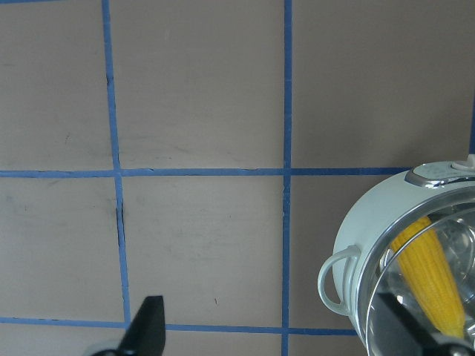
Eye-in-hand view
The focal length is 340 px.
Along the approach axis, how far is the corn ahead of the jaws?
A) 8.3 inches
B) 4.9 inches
A
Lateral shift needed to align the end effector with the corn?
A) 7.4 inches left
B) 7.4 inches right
B
